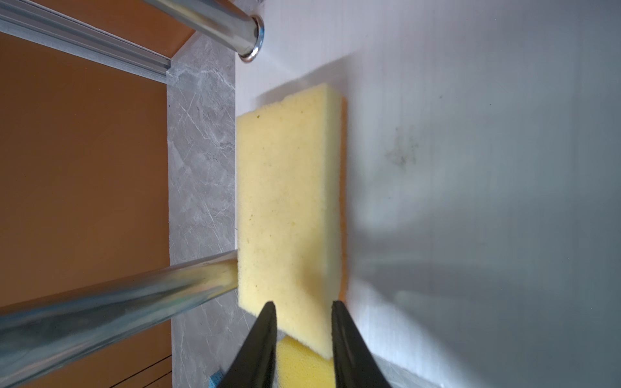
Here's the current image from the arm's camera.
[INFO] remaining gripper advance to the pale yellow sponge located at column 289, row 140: 0.048 m
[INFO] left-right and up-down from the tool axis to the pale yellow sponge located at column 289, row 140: left 0.005 m, then up 0.058 m
